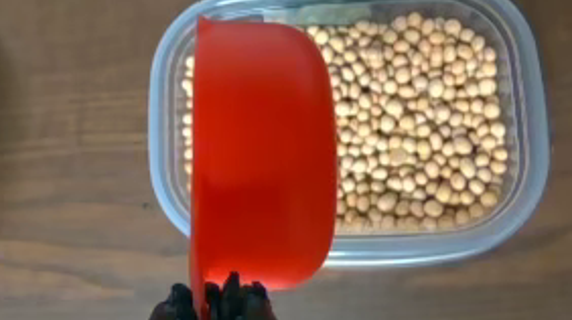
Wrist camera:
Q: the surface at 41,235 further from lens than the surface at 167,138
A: Yes.
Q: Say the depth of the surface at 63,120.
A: About 0.366 m.
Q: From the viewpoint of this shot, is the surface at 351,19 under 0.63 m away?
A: Yes.
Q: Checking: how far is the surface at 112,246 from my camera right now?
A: About 0.356 m.
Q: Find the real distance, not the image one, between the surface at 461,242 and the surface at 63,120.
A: About 0.223 m.
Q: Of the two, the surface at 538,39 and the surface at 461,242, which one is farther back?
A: The surface at 538,39.
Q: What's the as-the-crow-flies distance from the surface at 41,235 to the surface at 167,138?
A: About 0.124 m.
